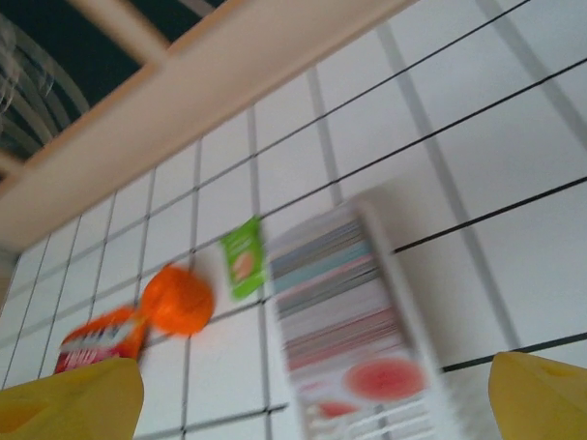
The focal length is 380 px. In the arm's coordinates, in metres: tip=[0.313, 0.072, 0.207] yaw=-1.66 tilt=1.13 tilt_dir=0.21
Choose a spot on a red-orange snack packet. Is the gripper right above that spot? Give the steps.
Red-orange snack packet: at (114, 336)
Where the gripper would land: (481, 438)
Offset right in the image ≈ -0.353 m
Offset up in the image ≈ 0.119 m
Image right, in the arm's axes = (cos(yaw), sin(yaw)) = (cos(-1.66), sin(-1.66)) = (-0.089, -0.996)
Image up, in the arm's axes = (-sin(yaw), cos(yaw)) = (0.996, -0.089)
Move = offset right × image right + offset up × image up = -0.353 × (-0.089, -0.996) + 0.119 × (0.996, -0.089) = (0.150, 0.341) m
New position = tip + move = (0.313, 0.072) + (0.150, 0.341) = (0.463, 0.413) m
Length of the move = √(0.150² + 0.341²) = 0.373 m
Lined up (within 0.02 m)? 0.373 ≥ 0.02, so no
